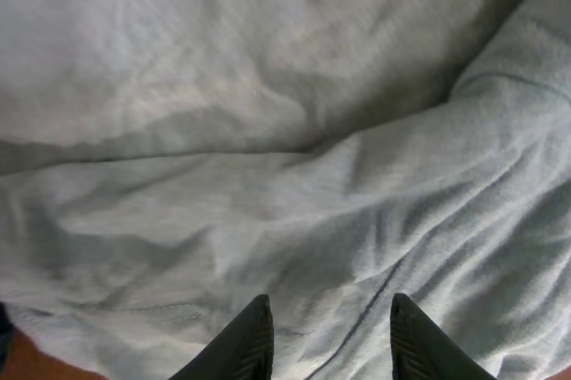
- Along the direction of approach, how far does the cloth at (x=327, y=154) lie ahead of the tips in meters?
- 0.020 metres
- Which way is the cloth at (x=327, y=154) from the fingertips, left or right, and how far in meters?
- Left by 0.001 metres
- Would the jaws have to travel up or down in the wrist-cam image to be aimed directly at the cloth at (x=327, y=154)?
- Up
